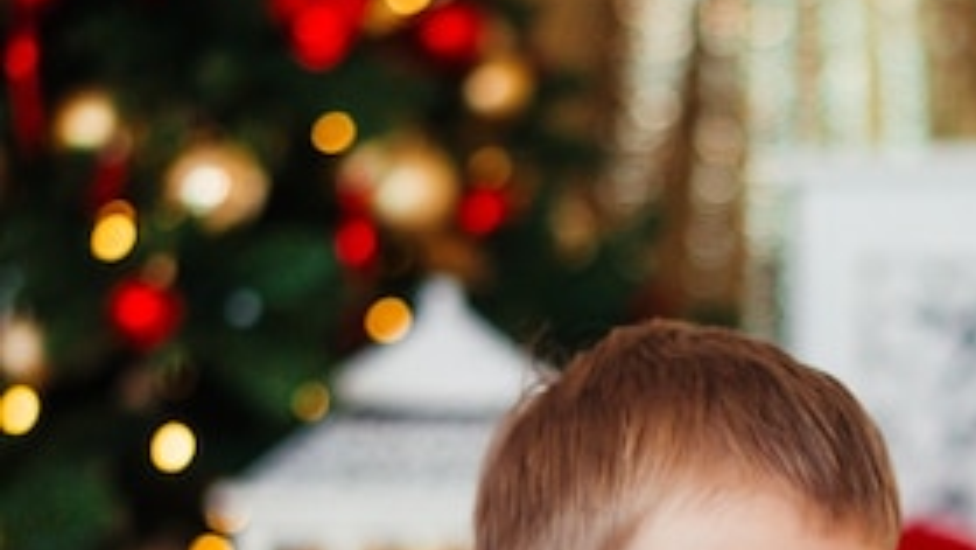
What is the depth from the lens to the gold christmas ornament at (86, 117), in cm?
208.6
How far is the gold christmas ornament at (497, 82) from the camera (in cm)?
248.8
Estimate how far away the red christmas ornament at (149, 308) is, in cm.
213.3
